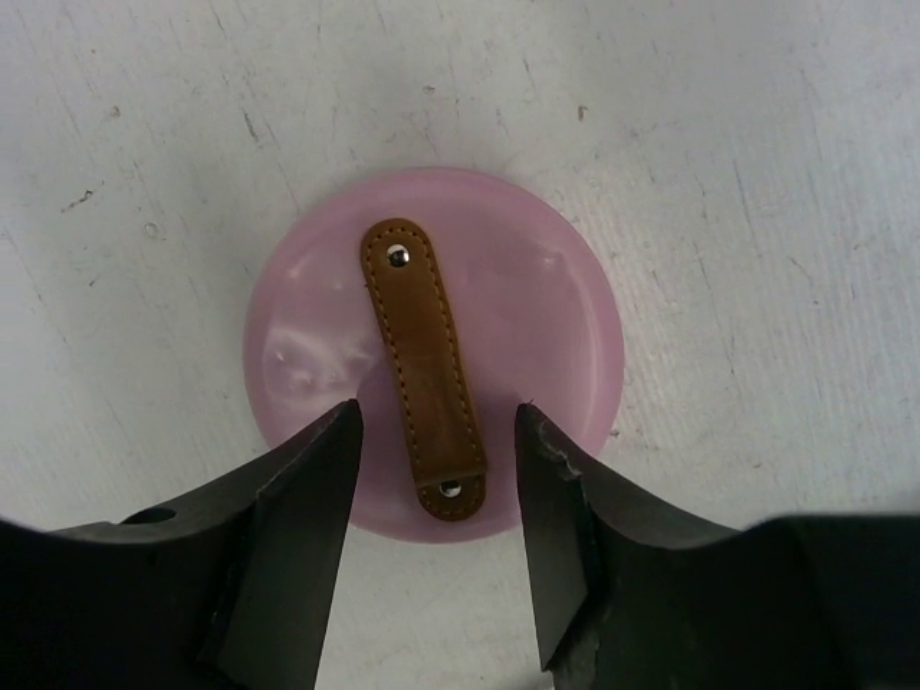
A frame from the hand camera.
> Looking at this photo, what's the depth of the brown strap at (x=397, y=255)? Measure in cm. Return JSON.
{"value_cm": 14}
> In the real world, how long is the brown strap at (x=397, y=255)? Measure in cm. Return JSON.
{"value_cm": 8}
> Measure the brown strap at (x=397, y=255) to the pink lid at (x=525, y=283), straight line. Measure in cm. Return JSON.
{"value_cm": 3}
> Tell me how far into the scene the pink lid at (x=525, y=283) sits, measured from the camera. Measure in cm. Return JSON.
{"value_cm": 14}
